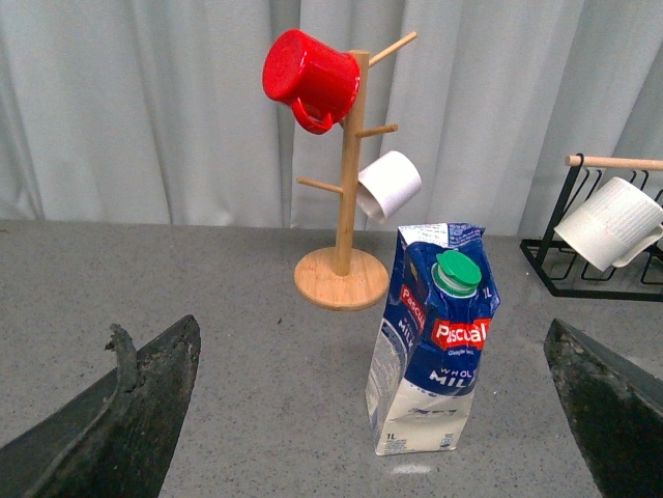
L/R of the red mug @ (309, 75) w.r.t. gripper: left
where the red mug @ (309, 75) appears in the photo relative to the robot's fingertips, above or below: above
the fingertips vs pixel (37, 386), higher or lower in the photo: higher
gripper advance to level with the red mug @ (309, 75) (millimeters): 322
